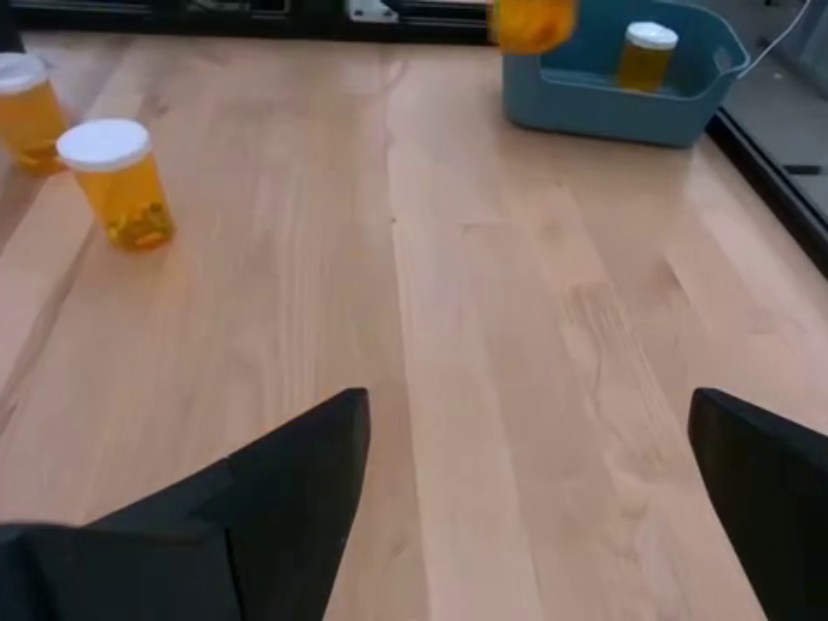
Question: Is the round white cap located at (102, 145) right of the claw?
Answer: no

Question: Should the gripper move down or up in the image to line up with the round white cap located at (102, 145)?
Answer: up

